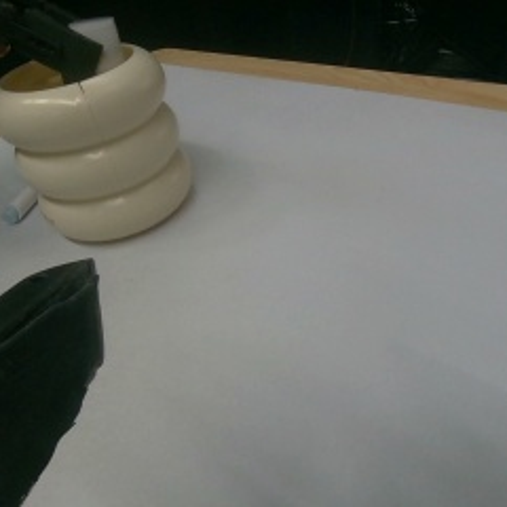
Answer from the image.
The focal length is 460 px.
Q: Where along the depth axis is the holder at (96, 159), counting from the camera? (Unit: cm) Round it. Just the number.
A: 26
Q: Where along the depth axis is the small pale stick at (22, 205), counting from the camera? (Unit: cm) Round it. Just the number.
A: 33
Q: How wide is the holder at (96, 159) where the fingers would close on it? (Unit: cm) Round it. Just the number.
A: 10
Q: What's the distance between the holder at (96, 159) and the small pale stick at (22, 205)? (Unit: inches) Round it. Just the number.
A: 5
